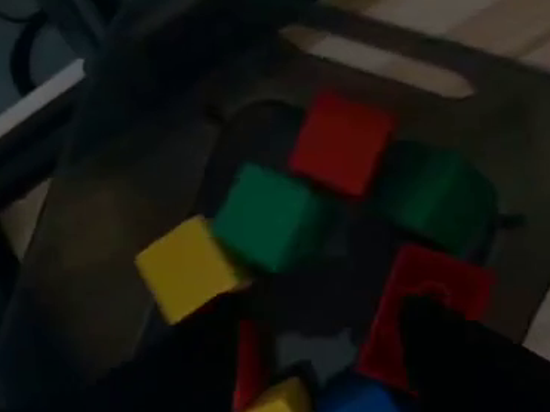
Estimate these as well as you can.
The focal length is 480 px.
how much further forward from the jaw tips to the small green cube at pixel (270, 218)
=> 6.0 centimeters
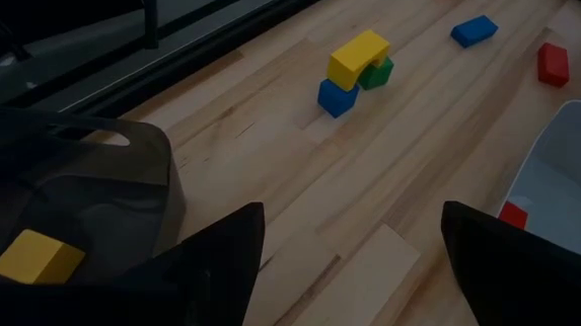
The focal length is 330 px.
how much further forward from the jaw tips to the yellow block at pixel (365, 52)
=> 23.9 centimeters
